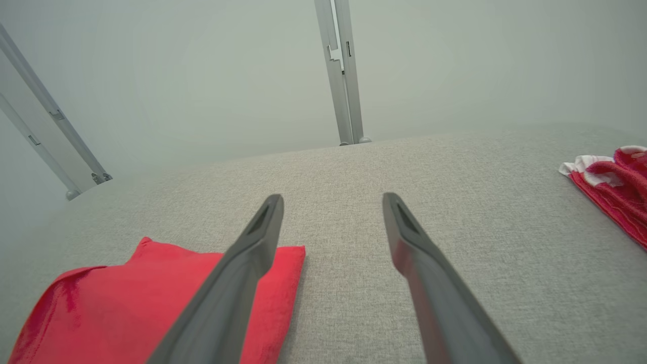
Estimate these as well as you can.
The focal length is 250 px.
Q: Find the difference in distance from the camera, the point at column 70, row 186 versus the point at column 301, row 338.
A: 651 millimetres.
Q: Distance of the point at column 294, row 260 relative to the point at column 527, row 208?
A: 234 millimetres.
Q: How far is the point at column 468, row 240 from where the picture was taken?
A: 223 millimetres.
Q: Looking at this photo, what's the depth of the point at column 581, row 95?
A: 484 millimetres.
